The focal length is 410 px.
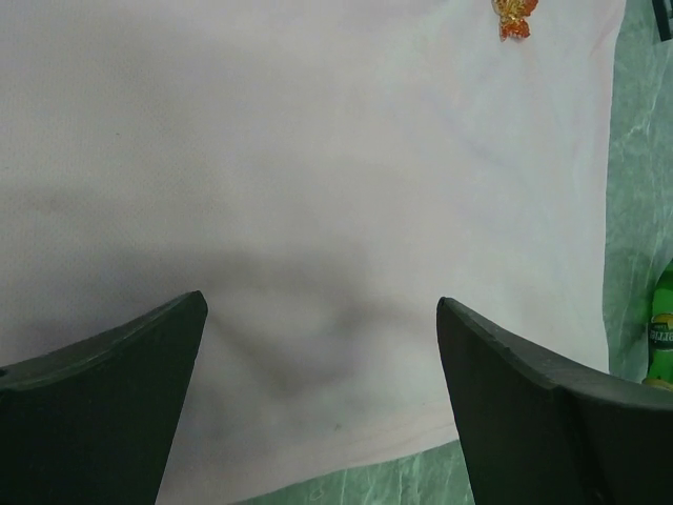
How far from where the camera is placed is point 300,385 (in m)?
0.19

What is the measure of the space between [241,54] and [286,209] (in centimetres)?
6.7

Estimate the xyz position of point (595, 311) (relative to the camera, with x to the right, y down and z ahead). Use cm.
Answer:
(24.7, 5.4, 38.6)

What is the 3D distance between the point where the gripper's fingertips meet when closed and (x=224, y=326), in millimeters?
43

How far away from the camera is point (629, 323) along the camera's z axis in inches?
17.45

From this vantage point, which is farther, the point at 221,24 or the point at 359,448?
the point at 359,448

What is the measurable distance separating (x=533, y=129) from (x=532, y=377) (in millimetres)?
280

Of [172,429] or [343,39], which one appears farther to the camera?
[343,39]

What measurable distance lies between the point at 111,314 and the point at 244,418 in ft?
0.22

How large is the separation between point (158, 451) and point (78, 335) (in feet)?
0.17

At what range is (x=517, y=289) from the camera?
0.962 feet

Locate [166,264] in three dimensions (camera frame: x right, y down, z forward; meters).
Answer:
(-0.062, 0.003, 0.151)

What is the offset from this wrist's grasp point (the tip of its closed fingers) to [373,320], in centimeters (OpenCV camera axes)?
(2.6, 1.6, 6.3)

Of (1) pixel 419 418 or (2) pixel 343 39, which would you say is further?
(1) pixel 419 418

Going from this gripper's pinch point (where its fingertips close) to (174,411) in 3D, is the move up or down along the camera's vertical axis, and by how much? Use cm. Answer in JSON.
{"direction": "down", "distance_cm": 3.0}

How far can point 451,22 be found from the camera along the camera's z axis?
0.816ft

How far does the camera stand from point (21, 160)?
126mm

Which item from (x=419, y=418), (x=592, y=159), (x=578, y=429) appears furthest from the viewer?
(x=592, y=159)

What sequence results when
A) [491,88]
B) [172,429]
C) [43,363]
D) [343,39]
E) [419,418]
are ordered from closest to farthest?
[43,363] < [172,429] < [343,39] < [419,418] < [491,88]

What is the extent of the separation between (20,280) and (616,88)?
1.688 feet

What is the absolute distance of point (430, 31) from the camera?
0.780ft

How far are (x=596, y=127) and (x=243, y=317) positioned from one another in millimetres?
377

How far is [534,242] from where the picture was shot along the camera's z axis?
30.6 cm

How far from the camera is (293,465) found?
0.18m

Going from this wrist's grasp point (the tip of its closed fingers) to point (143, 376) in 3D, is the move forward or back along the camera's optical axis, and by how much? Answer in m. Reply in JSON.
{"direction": "back", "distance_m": 0.046}

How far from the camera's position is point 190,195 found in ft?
0.52

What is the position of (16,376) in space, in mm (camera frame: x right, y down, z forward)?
(-57, 22, 73)
